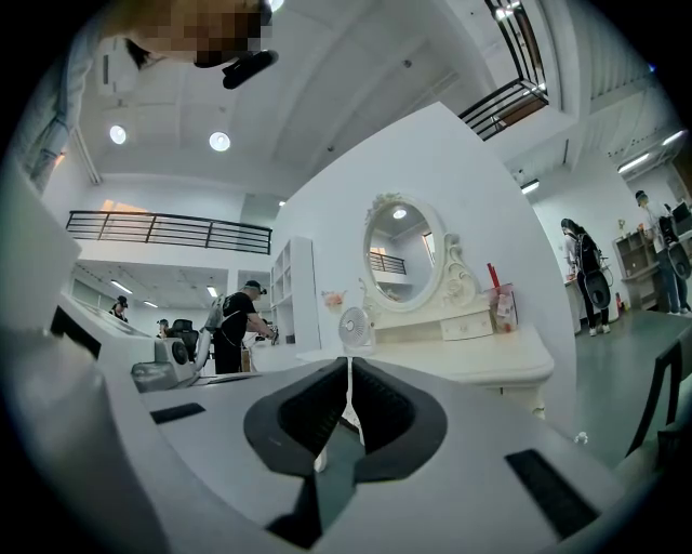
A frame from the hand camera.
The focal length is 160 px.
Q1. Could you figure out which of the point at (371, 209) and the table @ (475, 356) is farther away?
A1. The point at (371, 209).

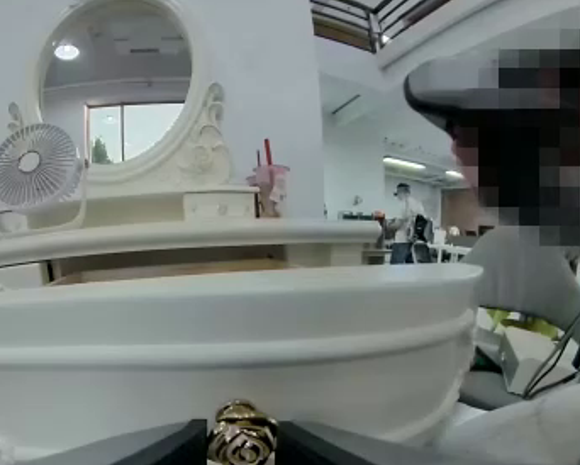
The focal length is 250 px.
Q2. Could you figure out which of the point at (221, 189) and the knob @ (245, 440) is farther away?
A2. The point at (221, 189).

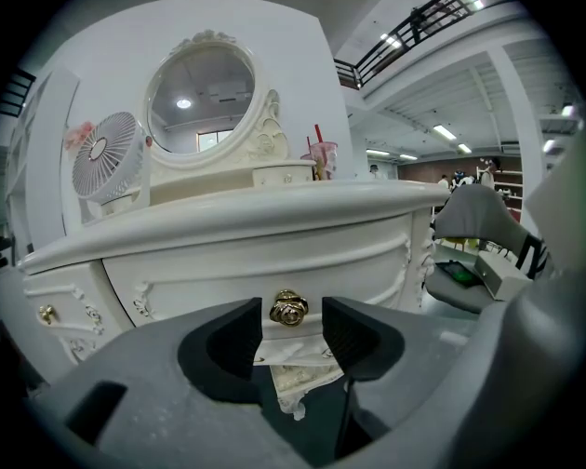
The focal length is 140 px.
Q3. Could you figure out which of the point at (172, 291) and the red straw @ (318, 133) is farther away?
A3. The red straw @ (318, 133).

